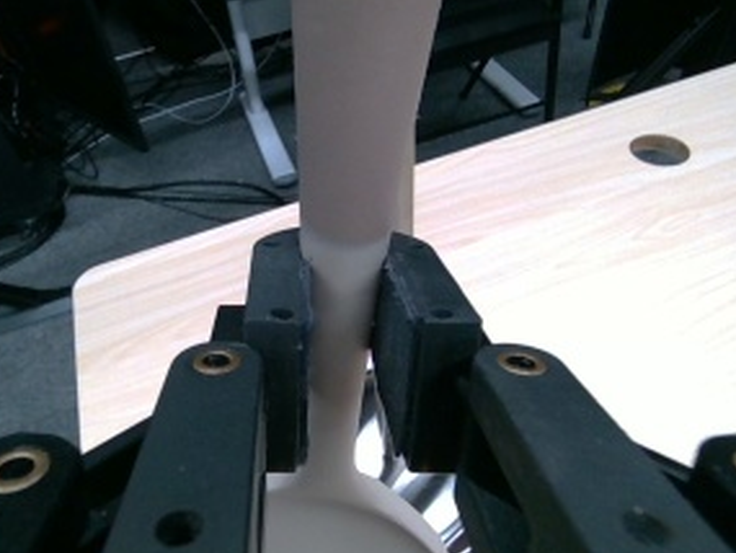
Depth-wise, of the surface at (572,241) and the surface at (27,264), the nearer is the surface at (572,241).
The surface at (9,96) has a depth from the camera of 4.6 feet.
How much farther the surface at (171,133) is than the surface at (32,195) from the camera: 1.1 feet.
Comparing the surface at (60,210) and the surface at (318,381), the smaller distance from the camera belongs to the surface at (318,381).
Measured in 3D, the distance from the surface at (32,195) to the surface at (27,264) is 0.6 feet.
